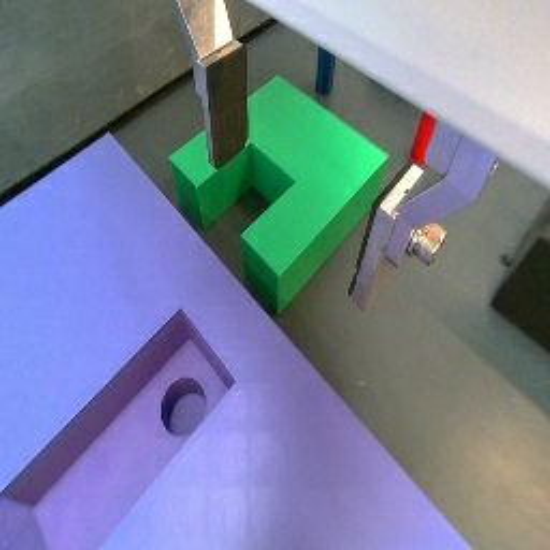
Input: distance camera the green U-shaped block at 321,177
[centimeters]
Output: about 20.6 cm
